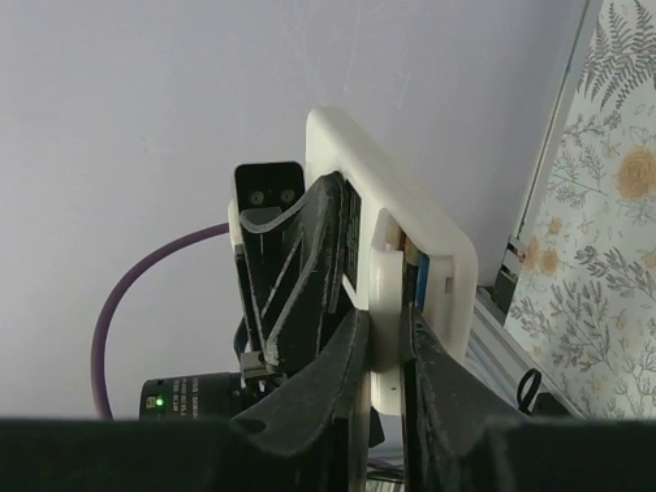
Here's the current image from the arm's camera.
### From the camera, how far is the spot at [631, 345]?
Roughly 45.4 centimetres.

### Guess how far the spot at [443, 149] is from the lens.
Roughly 65.7 centimetres.

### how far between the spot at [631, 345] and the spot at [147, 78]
Around 51.1 centimetres.

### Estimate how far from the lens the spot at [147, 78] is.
About 56.7 centimetres.

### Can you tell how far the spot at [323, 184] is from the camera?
Maybe 19.1 centimetres.

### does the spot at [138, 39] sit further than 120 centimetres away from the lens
no

